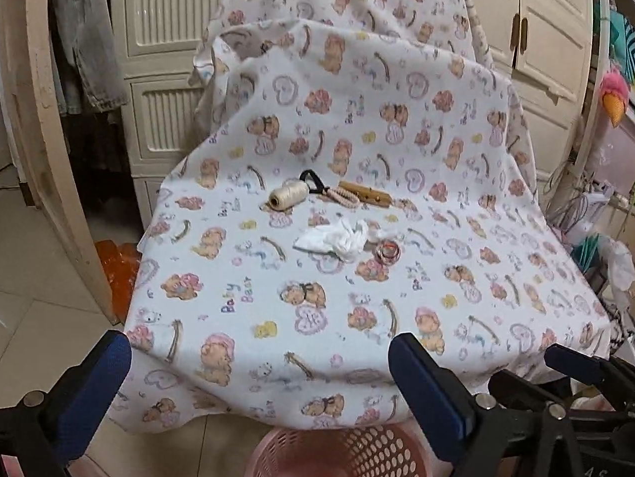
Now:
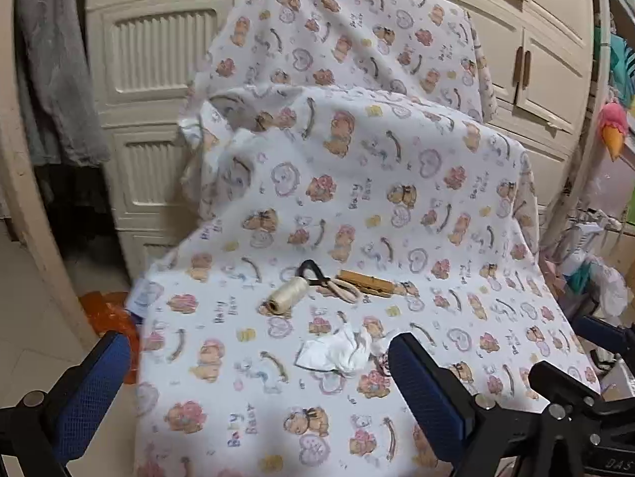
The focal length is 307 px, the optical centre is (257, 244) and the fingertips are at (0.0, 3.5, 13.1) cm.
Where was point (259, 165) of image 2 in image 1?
[262, 75]
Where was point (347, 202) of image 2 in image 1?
[343, 117]
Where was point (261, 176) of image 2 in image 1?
[263, 84]
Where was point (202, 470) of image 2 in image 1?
[192, 333]
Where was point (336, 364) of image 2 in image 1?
[333, 245]
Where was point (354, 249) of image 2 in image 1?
[352, 163]
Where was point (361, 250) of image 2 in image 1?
[359, 165]
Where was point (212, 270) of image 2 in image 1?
[220, 178]
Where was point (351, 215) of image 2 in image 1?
[347, 129]
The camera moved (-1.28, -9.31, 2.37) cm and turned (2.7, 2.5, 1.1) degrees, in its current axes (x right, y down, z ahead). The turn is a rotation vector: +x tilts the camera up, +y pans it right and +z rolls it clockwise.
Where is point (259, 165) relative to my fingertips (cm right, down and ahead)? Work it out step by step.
In image 1: (262, 75)
Lens distortion: too large to triangulate
Estimated depth: about 27.9 cm
Right of the camera: about 0.2 cm
Down from the camera: about -7.4 cm
Offset = (right, down, depth) - fingertips = (0.2, -7.4, 27.9) - (0.0, 3.5, 13.1) = (0.2, -10.9, 14.8) cm
If I closed now, would that point be between the fingertips? no
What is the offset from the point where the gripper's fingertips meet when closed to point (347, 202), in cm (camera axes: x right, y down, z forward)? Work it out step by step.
In image 1: (343, 117)
Lens distortion: too large to triangulate
Estimated depth: about 32.4 cm
Right of the camera: about 9.9 cm
Down from the camera: about -4.6 cm
Offset = (right, down, depth) - fingertips = (9.9, -4.6, 32.4) - (0.0, 3.5, 13.1) = (9.9, -8.1, 19.3) cm
If I closed now, would that point be between the fingertips? no
